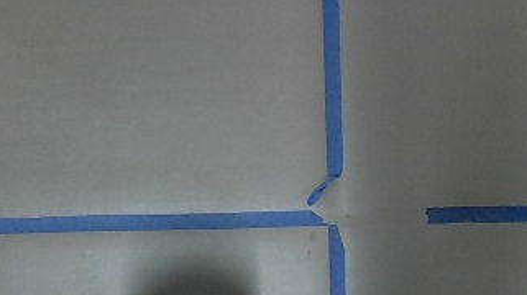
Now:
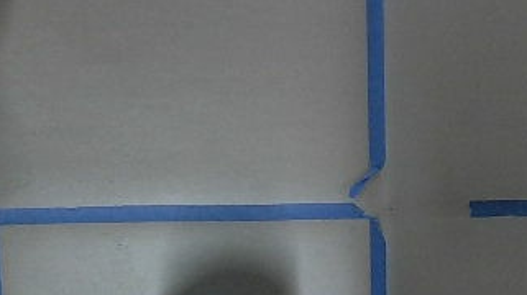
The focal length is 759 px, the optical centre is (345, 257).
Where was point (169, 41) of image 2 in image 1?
[130, 54]
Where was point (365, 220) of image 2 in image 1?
[324, 227]
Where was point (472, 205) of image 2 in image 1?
[428, 212]
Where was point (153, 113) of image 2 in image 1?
[114, 124]
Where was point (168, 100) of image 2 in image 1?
[129, 111]
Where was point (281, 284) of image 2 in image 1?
[242, 291]
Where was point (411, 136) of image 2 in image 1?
[367, 145]
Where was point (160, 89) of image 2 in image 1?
[120, 100]
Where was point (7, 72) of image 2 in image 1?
out of view
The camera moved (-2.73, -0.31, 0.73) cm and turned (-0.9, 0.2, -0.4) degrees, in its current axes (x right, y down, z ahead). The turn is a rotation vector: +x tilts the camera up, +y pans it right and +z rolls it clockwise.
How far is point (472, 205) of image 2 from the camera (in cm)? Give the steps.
Match in image 1: (428, 212)
Lens distortion: small
Without the rotation = (428, 212) rotated by (0.9, -0.2, 0.4) degrees = (426, 201)
Shift in x = 426 - 472 = -46 px
Pixels from centre = 426 - 345 = 81 px
Depth = (focal length * move right - pixels from centre * move ahead) / shift = (759 * (-2.73) - 81 * 0.73) / (-46) = (-2072.07 - 59.13) / (-46) = -2131.2 / (-46) = 46.3 cm
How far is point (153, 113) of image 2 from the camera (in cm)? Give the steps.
Match in image 1: (114, 124)
Lens distortion: small
Without the rotation = (114, 124) rotated by (0.9, -0.2, 0.4) degrees = (111, 110)
Shift in x = 111 - 153 = -42 px
Pixels from centre = 111 - 345 = -234 px
Depth = (focal length * move right - pixels from centre * move ahead) / shift = (759 * (-2.73) - (-234) * 0.73) / (-42) = (-2072.07 - (-170.82)) / (-42) = -1901.25 / (-42) = 45.3 cm
